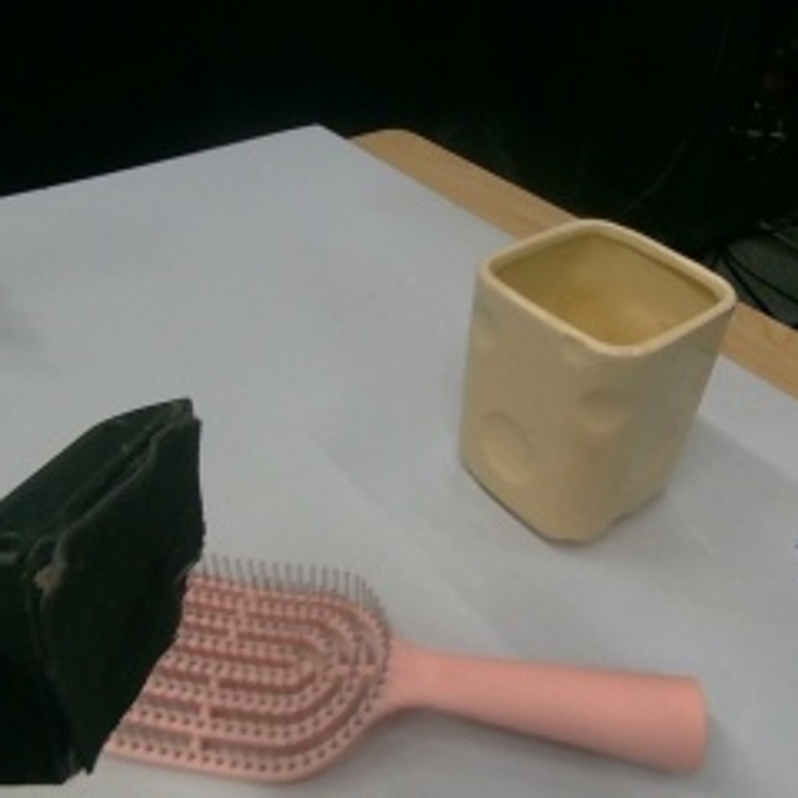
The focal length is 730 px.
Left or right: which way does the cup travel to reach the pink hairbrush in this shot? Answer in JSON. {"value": "left"}
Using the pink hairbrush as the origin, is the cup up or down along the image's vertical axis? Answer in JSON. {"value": "up"}
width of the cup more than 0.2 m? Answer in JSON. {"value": false}
